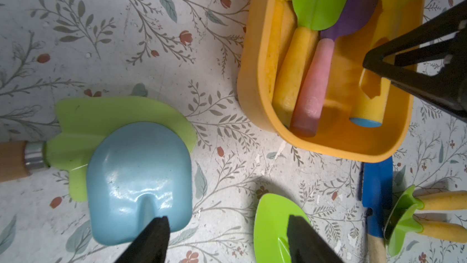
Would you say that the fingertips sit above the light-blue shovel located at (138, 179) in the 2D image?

No

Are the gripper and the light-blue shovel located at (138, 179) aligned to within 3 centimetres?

No

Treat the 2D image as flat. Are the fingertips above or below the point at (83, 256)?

Above

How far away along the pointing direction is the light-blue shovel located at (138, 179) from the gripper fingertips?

Around 0.047 metres

